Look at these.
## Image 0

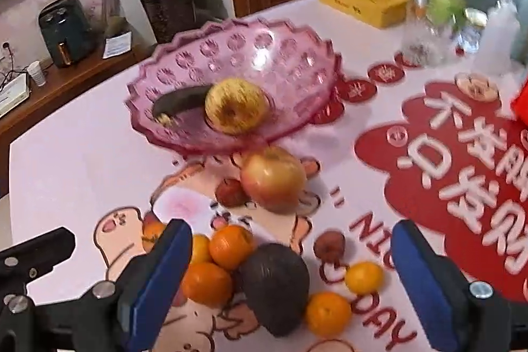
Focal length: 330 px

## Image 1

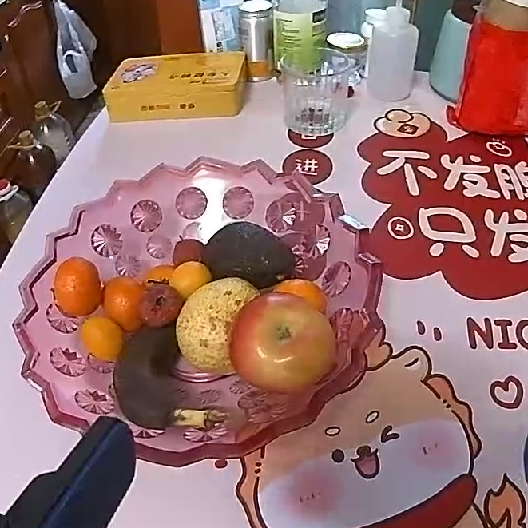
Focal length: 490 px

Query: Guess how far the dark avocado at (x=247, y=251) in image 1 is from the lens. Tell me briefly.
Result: Maybe 36.8 cm.
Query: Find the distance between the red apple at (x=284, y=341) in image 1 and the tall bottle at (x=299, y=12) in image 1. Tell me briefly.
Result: I'd say 46.6 cm.
